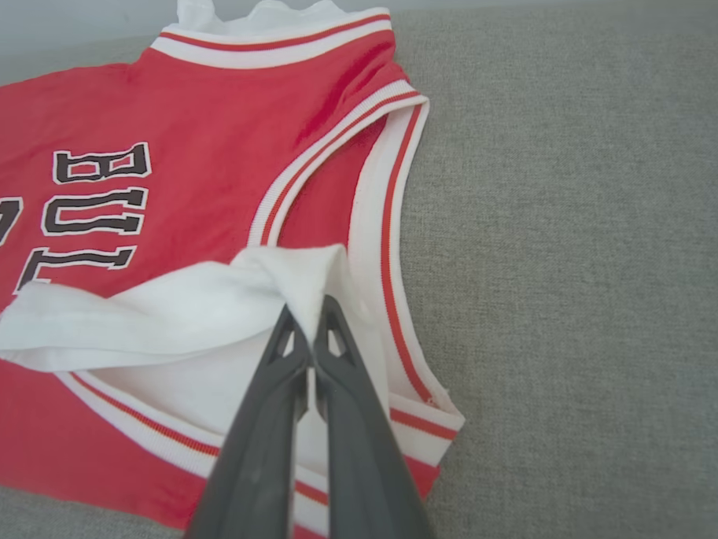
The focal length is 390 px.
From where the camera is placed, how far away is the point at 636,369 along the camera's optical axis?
0.448ft

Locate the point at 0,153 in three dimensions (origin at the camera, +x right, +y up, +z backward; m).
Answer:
(-0.214, 0.070, -0.206)

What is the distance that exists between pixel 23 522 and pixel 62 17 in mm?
538

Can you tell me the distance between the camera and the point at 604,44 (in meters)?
0.212

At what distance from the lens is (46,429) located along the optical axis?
5.36 inches

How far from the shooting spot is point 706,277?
0.489ft

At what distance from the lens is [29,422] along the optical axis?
13.8cm

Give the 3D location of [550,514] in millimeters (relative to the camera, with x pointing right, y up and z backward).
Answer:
(58, -74, -122)

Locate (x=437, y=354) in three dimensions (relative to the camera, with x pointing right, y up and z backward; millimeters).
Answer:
(28, -30, -142)

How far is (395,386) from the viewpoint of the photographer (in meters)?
0.133

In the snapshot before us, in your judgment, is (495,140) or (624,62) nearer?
(495,140)

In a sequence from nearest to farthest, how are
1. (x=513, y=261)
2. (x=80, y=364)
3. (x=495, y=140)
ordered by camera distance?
(x=80, y=364)
(x=513, y=261)
(x=495, y=140)

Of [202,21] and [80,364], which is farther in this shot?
[202,21]

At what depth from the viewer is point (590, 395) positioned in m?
0.134

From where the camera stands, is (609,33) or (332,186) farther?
(609,33)

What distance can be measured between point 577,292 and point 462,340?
46mm

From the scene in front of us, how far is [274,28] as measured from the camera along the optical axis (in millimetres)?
220

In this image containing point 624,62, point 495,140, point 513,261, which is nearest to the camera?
point 513,261

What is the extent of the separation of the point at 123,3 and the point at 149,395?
0.475 metres

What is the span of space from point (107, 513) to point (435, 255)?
6.07 inches

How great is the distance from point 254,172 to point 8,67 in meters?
0.274

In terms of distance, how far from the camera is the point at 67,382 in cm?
12.9

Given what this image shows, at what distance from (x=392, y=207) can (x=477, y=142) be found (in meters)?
0.053
